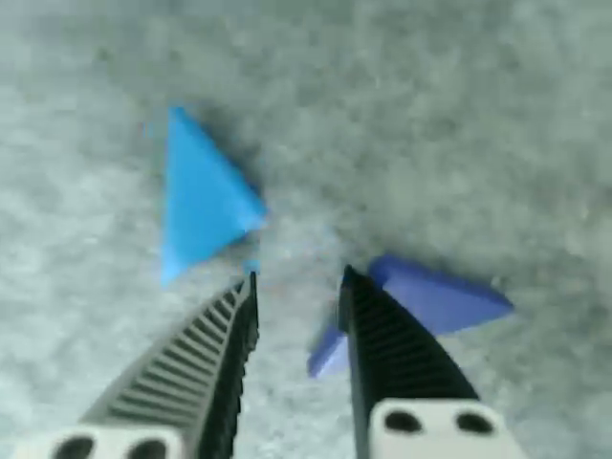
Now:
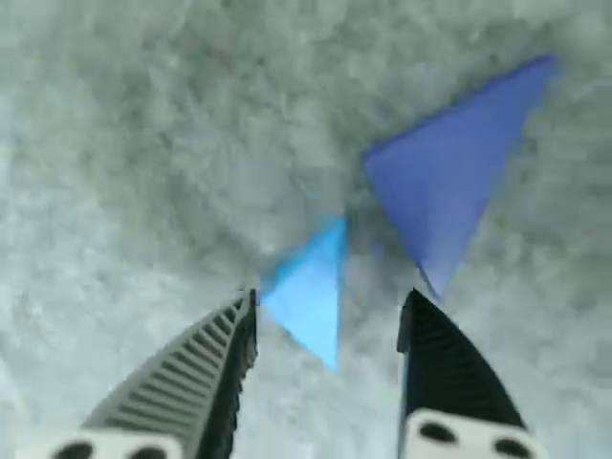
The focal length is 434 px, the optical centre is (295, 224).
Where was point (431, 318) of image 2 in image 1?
on the gripper
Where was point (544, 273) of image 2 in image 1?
hidden
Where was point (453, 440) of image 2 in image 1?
on the gripper
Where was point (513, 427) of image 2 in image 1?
on the gripper
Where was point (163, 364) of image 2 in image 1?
on the gripper
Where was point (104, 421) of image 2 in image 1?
on the gripper
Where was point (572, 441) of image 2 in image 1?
out of view
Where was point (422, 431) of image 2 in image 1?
on the gripper
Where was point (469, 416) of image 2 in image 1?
on the gripper
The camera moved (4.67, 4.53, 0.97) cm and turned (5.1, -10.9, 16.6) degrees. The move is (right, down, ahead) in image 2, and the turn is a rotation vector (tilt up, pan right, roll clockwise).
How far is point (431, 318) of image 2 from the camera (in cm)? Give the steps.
Same point in image 1: it moves with the camera, so can't triangulate
Depth ≈ 10.5 cm
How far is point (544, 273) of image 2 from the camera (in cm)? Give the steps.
Same point in image 1: hidden, so can't triangulate
Depth ≈ 13.5 cm
